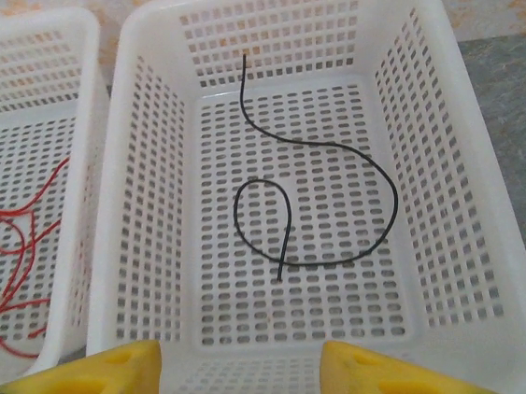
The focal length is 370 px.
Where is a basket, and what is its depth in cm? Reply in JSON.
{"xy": [366, 75], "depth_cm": 37.3}
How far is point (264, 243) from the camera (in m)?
0.336
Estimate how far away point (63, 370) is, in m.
0.072
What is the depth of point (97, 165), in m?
0.307
